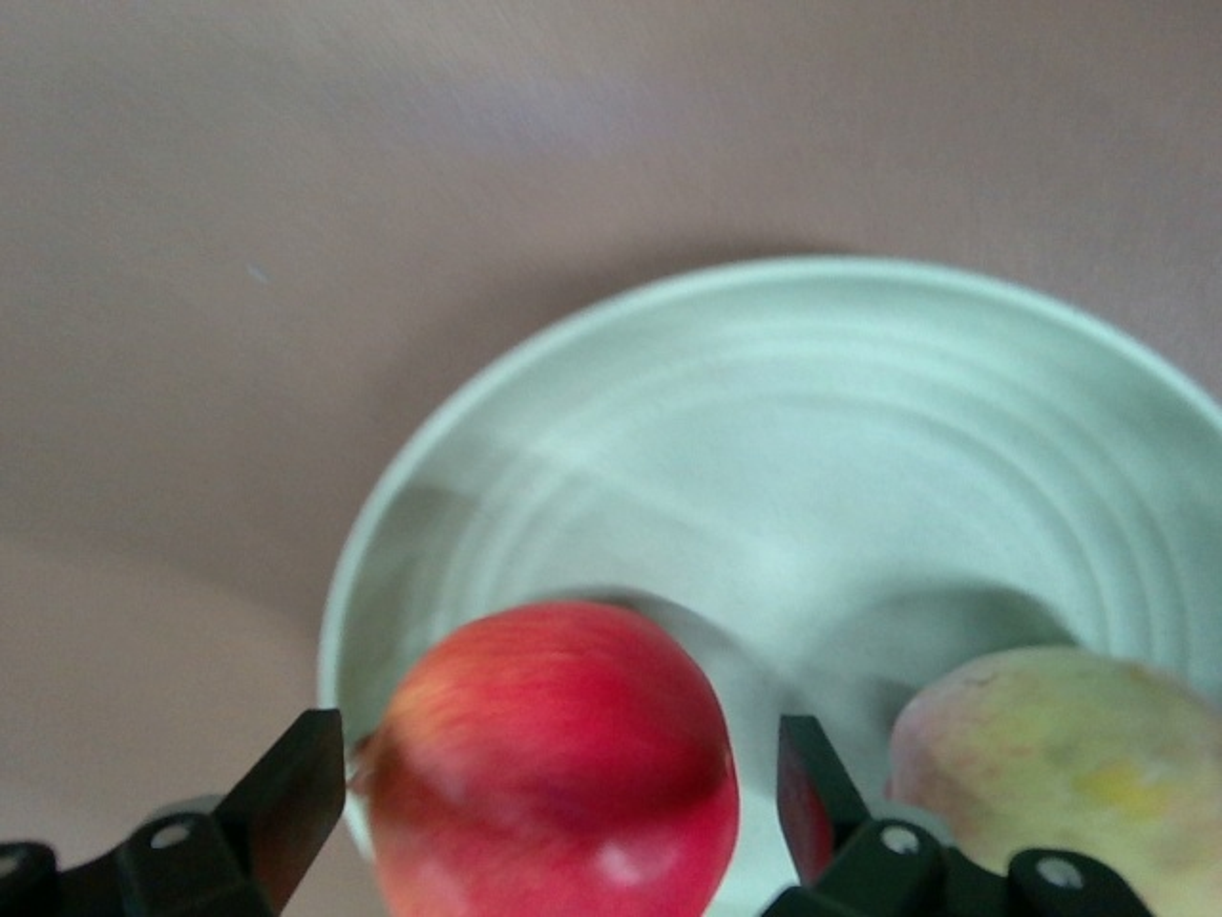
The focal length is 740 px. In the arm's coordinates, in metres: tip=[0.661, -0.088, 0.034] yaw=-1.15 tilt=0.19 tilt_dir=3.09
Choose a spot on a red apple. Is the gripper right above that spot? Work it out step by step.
Red apple: at (554, 765)
Going straight down, the gripper lands at: (567, 730)
Offset right in the picture ≈ 0.001 m
Offset up in the picture ≈ 0.010 m, after correcting for the viewing angle (in raw pixels, the point is below the landing spot)
Picture right, in the arm's axes = (cos(yaw), sin(yaw)) = (cos(-1.15), sin(-1.15)) = (0.408, -0.913)
Picture up, in the arm's axes = (-sin(yaw), cos(yaw)) = (0.913, 0.408)
Move = offset right × picture right + offset up × picture up = 0.001 × (0.408, -0.913) + 0.010 × (0.913, 0.408) = (0.010, 0.003) m
New position = tip + move = (0.661, -0.088) + (0.010, 0.003) = (0.671, -0.085) m
Distance to move = √(0.010² + 0.003²) = 0.010 m
Lined up (within 0.02 m)? 0.010 < 0.02, so yes
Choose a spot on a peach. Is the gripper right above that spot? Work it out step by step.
Peach: at (1070, 755)
Going straight down, the gripper lands at: (567, 730)
Offset right in the picture ≈ 0.100 m
Offset up in the picture ≈ 0.008 m, after correcting for the viewing angle (in raw pixels, the point is below the landing spot)
Picture right, in the arm's axes = (cos(yaw), sin(yaw)) = (cos(-1.15), sin(-1.15)) = (0.408, -0.913)
Picture up, in the arm's axes = (-sin(yaw), cos(yaw)) = (0.913, 0.408)
Move = offset right × picture right + offset up × picture up = 0.100 × (0.408, -0.913) + 0.008 × (0.913, 0.408) = (0.048, -0.088) m
New position = tip + move = (0.661, -0.088) + (0.048, -0.088) = (0.709, -0.176) m
Distance to move = √(0.048² + (-0.088)²) = 0.100 m
Lined up (within 0.02 m)? 0.100 ≥ 0.02, so no
